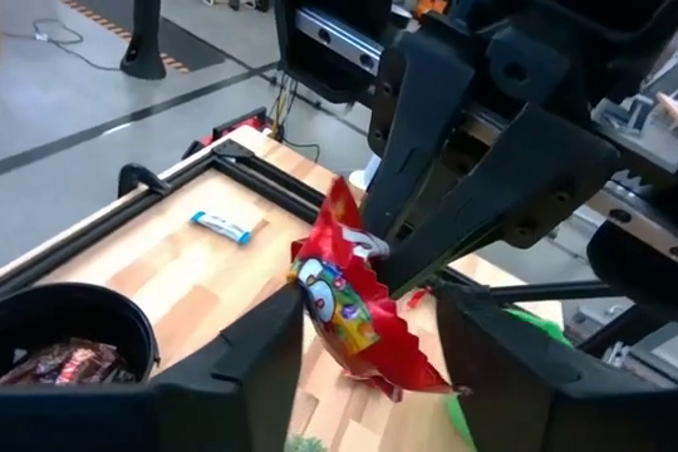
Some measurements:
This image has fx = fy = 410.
- Tapping the black bucket @ <49, 313> on its right edge sends it which way, away from the centre or toward the centre of the image?
- Away from the centre
- A crop window starts centred on the image; to move it farther from the black bucket @ <49, 313>, should it slide left or right?
- Right
